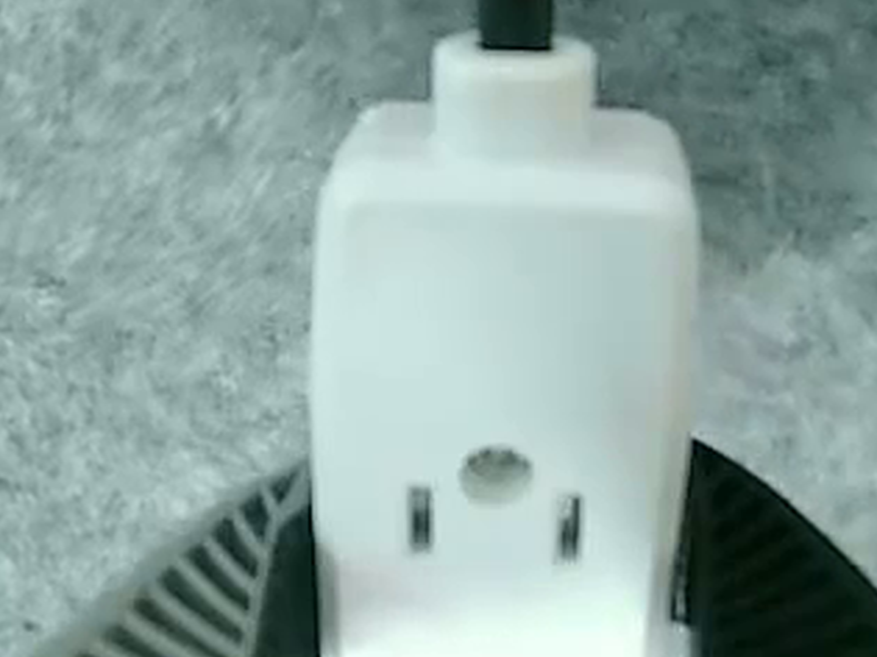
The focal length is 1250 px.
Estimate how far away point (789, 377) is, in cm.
15.8
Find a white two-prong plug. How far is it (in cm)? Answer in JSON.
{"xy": [508, 221], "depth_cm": 10.1}
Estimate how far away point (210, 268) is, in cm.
16.8
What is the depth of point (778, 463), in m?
0.16
